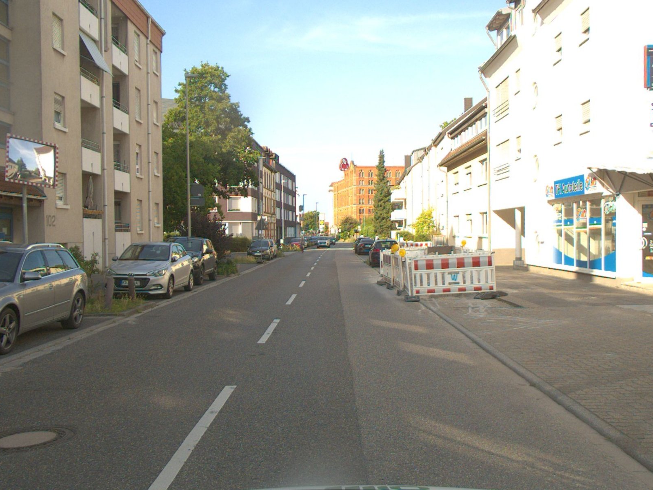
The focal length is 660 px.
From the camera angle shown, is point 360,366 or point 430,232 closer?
point 360,366

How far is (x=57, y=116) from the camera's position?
24.9 meters

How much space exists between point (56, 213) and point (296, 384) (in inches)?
774

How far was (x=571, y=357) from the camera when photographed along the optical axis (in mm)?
8477

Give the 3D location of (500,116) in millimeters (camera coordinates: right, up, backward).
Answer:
(8142, 5709, -30629)

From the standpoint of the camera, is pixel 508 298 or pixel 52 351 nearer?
pixel 52 351

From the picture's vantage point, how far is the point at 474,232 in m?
38.3

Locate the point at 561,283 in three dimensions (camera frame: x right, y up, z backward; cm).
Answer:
(692, -107, -1923)

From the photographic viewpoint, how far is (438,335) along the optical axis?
423 inches

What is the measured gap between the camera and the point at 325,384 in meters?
7.07

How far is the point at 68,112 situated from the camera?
2547cm

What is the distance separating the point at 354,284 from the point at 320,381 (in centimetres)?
1544

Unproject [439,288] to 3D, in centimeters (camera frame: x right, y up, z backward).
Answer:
(295, -107, -1709)

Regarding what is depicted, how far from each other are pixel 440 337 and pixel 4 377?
6.20m

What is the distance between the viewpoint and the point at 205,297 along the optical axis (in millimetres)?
18139

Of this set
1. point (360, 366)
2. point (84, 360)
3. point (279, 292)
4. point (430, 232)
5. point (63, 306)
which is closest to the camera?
point (360, 366)

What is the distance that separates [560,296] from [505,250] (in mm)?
17714

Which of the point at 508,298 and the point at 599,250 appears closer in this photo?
the point at 508,298

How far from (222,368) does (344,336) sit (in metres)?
2.93

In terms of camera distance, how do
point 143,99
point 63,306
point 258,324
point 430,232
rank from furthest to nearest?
point 430,232, point 143,99, point 258,324, point 63,306

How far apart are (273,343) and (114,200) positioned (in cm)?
2279

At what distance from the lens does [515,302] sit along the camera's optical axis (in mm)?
15282

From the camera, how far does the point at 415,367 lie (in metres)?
8.14
